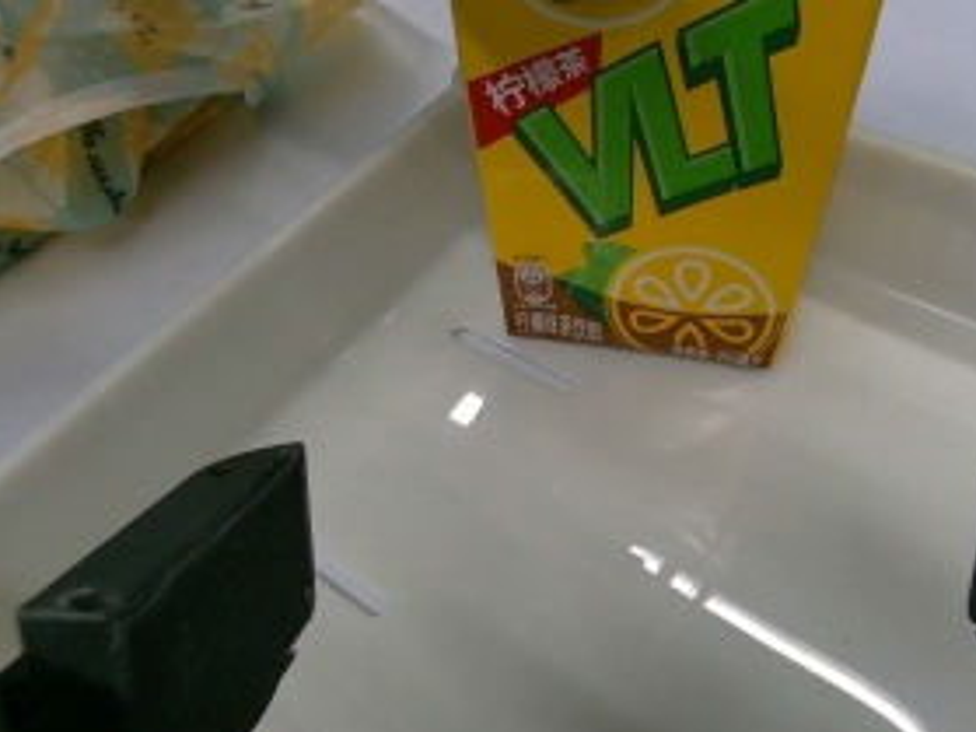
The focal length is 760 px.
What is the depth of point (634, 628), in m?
0.146
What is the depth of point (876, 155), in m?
0.163
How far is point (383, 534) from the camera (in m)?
0.161
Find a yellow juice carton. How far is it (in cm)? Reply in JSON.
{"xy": [662, 106], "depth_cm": 13.0}
